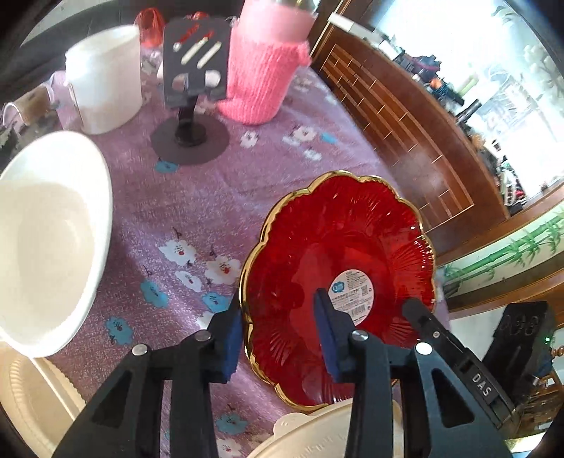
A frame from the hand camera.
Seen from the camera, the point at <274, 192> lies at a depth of 19.7 centimeters.
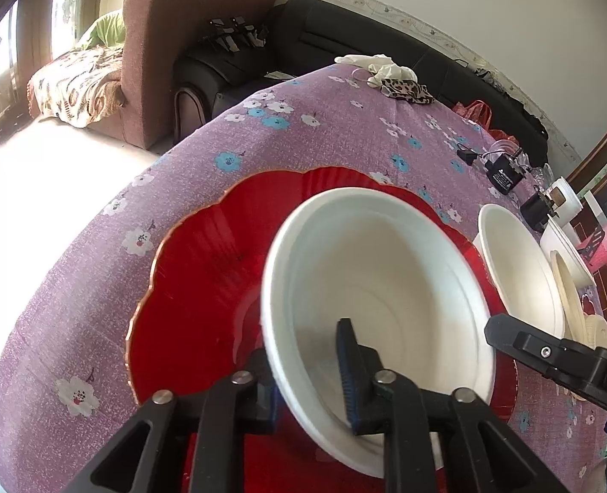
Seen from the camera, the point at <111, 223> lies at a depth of 13.6 centimeters.
